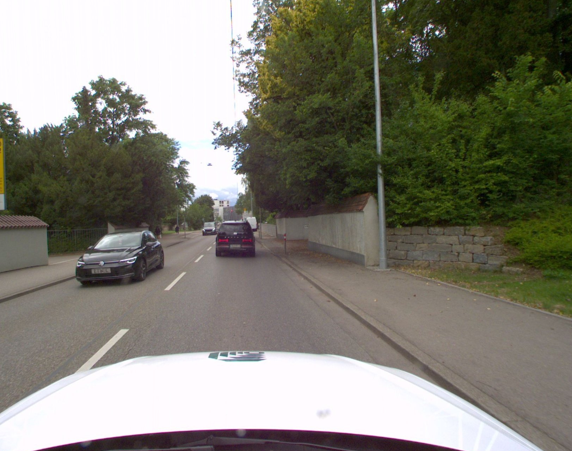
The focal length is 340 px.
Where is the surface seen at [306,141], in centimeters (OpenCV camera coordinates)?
(63, -297, 1244)

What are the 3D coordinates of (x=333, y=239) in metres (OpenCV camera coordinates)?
(1.76, 0.53, 14.12)

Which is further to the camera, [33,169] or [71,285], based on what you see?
[33,169]

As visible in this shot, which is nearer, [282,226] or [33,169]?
[33,169]

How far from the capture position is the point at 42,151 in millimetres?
21432

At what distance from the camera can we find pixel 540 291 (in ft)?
22.7

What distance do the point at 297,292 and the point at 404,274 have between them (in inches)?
117

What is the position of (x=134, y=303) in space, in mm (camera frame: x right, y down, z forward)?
(-2985, 1520, 6326)

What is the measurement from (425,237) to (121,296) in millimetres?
8036

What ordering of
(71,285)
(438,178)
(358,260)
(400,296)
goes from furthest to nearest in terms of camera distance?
(358,260) > (438,178) > (71,285) > (400,296)

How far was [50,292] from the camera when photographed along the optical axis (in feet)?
25.5

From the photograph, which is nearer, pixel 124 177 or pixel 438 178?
pixel 438 178

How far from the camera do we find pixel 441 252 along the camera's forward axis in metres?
9.86

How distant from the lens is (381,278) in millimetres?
8668

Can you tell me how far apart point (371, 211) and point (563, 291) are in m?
4.47

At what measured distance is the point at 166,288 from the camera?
7878mm

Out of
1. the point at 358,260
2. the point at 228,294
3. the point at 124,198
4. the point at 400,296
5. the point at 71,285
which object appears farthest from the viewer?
the point at 124,198

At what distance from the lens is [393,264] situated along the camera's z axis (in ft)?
34.8

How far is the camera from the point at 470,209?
31.5ft

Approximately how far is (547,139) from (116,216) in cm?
2378

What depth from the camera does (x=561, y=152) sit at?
9690 millimetres

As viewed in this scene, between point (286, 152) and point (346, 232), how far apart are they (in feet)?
11.4

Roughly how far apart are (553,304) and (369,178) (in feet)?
21.4
